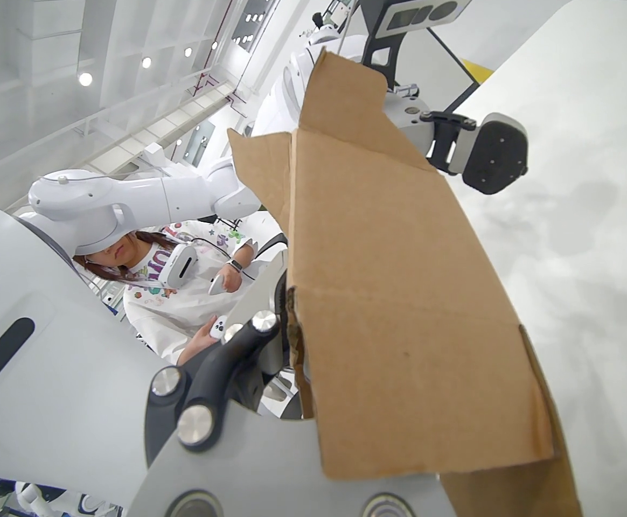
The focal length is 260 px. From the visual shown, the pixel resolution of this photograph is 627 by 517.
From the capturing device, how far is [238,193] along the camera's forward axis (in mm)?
470

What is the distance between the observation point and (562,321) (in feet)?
0.671

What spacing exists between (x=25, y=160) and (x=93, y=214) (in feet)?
17.832

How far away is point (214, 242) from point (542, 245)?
2.997ft

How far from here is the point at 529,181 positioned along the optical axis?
0.926 ft

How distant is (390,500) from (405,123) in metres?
0.228

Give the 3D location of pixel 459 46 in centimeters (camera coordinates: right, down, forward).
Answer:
(91.9, -133.5, 149.8)

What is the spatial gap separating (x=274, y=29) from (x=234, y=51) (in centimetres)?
129.6

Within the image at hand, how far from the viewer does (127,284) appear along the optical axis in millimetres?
788

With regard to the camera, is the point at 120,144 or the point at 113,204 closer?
the point at 113,204

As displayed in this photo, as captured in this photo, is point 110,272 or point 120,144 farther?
point 120,144

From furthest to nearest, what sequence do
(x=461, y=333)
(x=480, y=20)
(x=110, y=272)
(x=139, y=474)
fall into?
(x=480, y=20) > (x=110, y=272) > (x=139, y=474) > (x=461, y=333)

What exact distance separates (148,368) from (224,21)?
751.5 cm

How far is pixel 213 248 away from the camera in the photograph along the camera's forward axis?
0.924 meters

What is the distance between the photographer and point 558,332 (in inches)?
8.02

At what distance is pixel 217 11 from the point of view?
494.3 cm

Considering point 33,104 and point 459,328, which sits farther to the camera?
point 33,104

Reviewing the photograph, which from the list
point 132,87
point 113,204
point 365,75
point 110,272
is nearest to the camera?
point 365,75

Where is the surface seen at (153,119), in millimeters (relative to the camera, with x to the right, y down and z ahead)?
(-3646, -3157, 5476)

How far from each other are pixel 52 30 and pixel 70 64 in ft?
2.009

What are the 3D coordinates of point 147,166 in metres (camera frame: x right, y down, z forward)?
(-3.547, -1.972, 5.213)

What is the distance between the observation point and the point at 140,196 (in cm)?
43.7

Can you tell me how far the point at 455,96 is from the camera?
111.9 centimetres
